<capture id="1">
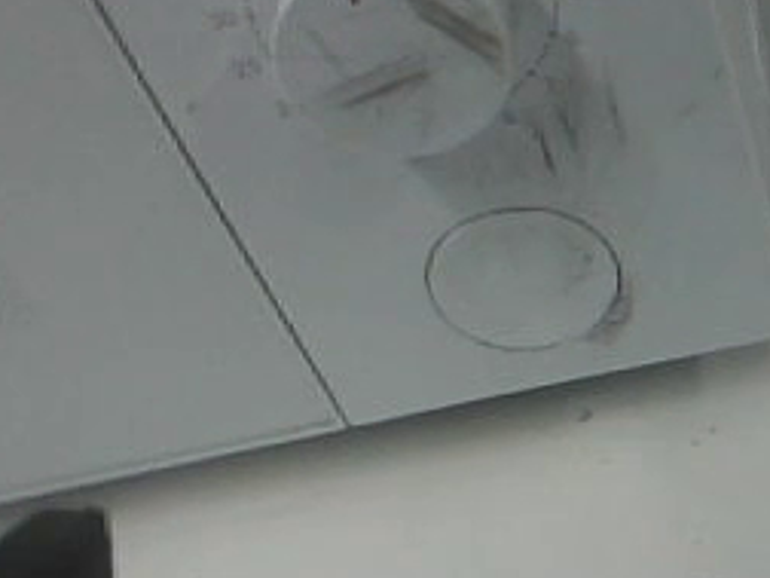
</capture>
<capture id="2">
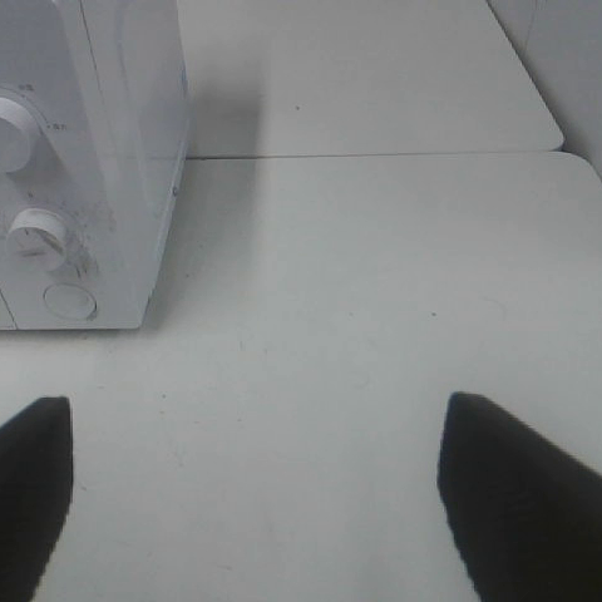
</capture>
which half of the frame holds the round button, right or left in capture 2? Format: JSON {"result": "left"}
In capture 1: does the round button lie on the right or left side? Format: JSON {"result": "right"}
